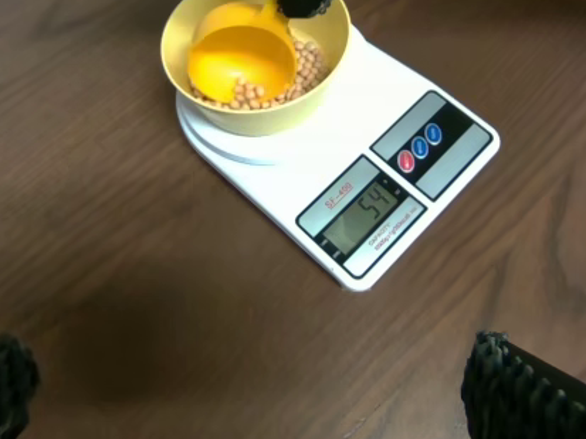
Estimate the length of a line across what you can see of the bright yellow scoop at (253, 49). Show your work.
True size ≈ 6.1 cm
Opposite edges: (188, 68), (290, 39)
Size in pixels = √((290 − 188)² + (68 − 39)²) = 106 px
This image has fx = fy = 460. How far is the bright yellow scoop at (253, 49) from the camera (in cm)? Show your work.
Depth = focal length × true size ÷ size in pixels = 460 × 6.1 ÷ 106 = 26.5 cm
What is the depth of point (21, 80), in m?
0.406
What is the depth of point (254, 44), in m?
0.258
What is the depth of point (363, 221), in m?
0.293
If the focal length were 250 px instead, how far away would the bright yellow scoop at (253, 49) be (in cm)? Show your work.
Depth = focal length × true size ÷ size in pixels = 250 × 6.1 ÷ 106 = 14.4 cm
